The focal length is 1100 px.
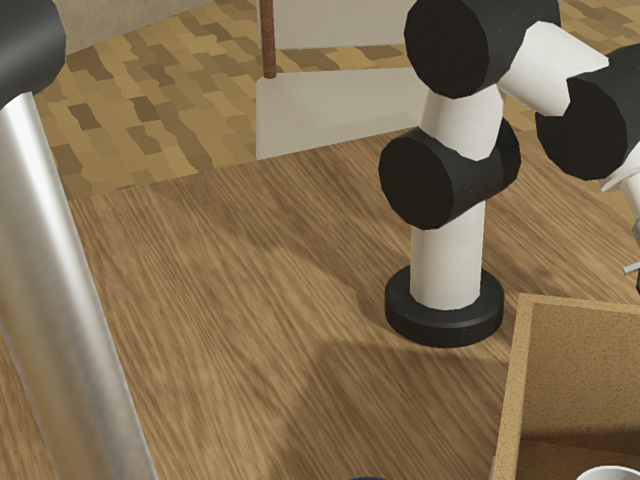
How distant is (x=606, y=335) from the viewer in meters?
1.005

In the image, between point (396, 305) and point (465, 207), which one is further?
point (396, 305)

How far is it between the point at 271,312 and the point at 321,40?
1.124m

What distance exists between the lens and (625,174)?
3.428 ft

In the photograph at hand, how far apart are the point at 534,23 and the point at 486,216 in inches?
18.06

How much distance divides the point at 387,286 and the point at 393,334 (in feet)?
0.192

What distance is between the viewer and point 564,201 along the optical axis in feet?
4.903

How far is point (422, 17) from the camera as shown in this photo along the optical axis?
3.425 feet

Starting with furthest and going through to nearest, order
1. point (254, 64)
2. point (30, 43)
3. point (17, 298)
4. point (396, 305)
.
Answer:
1. point (254, 64)
2. point (396, 305)
3. point (17, 298)
4. point (30, 43)

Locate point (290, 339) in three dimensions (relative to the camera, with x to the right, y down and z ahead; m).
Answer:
(-0.034, 0.113, 1.247)

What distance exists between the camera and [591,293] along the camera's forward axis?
4.295 ft

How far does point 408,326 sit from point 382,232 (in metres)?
0.238

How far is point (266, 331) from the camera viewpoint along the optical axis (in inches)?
49.67

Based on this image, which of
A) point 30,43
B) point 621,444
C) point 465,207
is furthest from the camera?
point 465,207

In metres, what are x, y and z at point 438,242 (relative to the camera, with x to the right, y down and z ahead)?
(0.128, 0.003, 1.185)

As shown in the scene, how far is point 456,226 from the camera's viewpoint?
1.172 meters

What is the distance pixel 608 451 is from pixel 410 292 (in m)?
0.294

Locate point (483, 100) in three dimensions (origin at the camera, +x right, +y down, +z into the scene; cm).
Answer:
(16.1, -13.7, 107.8)

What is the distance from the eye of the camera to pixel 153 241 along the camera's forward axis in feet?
4.705

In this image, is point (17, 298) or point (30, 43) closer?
point (30, 43)

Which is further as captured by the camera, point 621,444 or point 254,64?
point 254,64

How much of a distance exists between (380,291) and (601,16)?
2.810m

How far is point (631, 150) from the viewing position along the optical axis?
1032 millimetres
